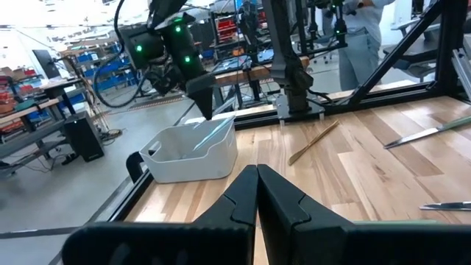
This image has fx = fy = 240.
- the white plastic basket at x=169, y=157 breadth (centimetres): 20.3
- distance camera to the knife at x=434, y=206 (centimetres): 31.1
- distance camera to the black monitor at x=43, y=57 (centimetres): 371.1
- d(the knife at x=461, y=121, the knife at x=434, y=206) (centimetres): 26.9
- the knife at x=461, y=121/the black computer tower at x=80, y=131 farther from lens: black computer tower
